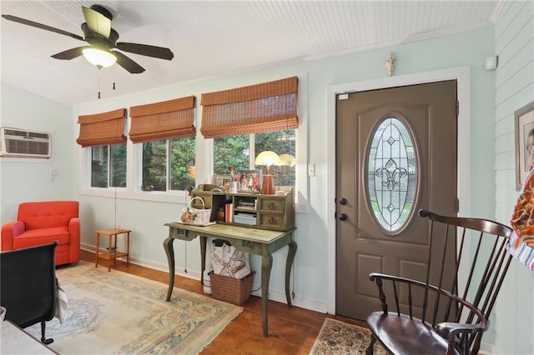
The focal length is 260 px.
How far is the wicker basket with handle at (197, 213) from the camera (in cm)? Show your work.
Edge pixels: (180, 214), (210, 214)
True span ≈ 31.1 cm
Apparent span = 210 - 180 = 30 px
Distance = focal length * true span / apparent span = 260 * 31.1 / 30 = 269.5 cm
